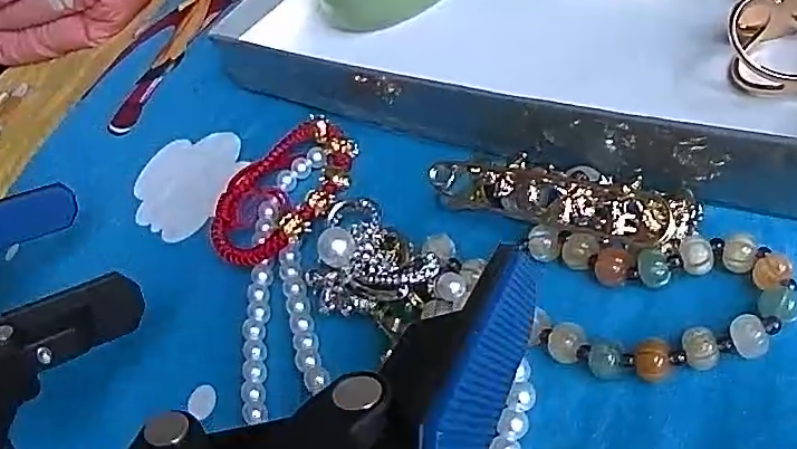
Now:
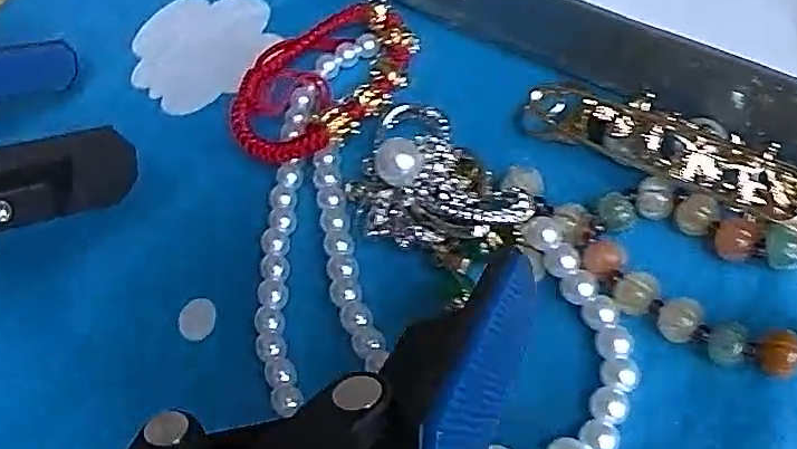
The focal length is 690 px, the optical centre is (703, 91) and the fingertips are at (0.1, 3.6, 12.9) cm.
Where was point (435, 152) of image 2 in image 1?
[365, 234]
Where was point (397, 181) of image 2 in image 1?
[337, 262]
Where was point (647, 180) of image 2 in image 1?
[535, 228]
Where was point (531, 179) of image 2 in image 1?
[443, 243]
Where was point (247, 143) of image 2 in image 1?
[225, 253]
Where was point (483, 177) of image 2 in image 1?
[406, 248]
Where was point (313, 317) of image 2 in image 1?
[285, 384]
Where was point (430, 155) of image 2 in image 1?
[361, 238]
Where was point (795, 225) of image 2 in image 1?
[662, 245]
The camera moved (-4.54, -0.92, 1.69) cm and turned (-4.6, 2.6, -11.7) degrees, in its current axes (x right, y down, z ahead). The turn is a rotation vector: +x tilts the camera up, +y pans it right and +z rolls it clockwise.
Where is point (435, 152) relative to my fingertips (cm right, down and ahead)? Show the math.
In image 1: (365, 234)
Lens distortion: too large to triangulate
Depth by eye ≈ 15.9 cm
Right of the camera ≈ -6.5 cm
Down from the camera ≈ 1.5 cm
From the fingertips = (right, down, depth) - fingertips = (-6.5, 1.5, 15.9) - (0.1, 3.6, 12.9) = (-6.6, -2.1, 3.0) cm
Between the fingers? no
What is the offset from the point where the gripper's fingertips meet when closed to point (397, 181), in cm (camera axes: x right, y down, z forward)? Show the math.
In image 1: (337, 262)
Lens distortion: too large to triangulate
Depth by eye ≈ 15.1 cm
Right of the camera ≈ -7.2 cm
Down from the camera ≈ 2.1 cm
From the fingertips = (right, down, depth) - fingertips = (-7.2, 2.1, 15.1) - (0.1, 3.6, 12.9) = (-7.3, -1.5, 2.2) cm
Between the fingers? no
